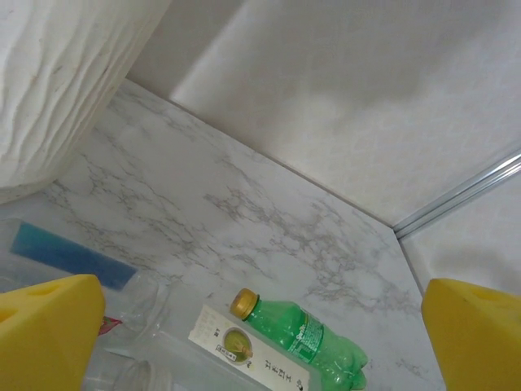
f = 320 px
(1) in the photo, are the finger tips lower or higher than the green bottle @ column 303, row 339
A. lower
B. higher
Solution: B
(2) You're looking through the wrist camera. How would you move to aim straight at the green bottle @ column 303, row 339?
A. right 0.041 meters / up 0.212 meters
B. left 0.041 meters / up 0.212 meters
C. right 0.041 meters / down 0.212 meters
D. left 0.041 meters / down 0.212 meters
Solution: C
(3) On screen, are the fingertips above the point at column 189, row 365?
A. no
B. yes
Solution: B
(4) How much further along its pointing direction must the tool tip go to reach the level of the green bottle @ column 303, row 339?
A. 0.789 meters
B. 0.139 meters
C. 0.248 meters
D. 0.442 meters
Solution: B
